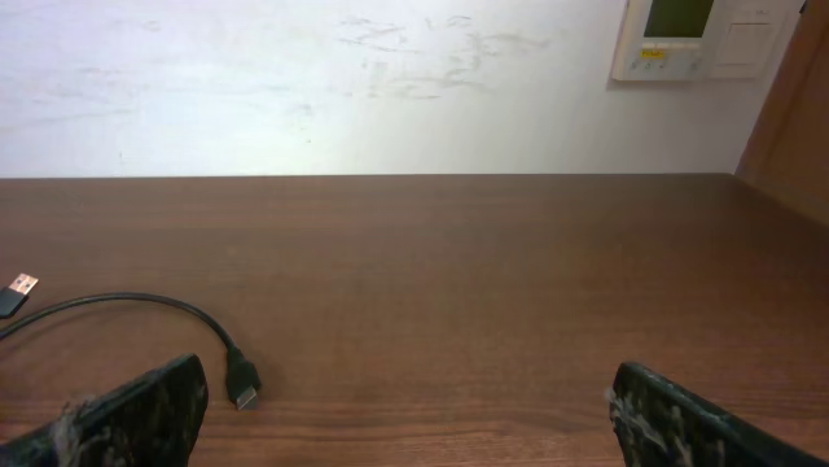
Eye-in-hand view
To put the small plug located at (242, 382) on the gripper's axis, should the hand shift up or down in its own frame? down
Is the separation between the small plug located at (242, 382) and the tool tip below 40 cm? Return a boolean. true
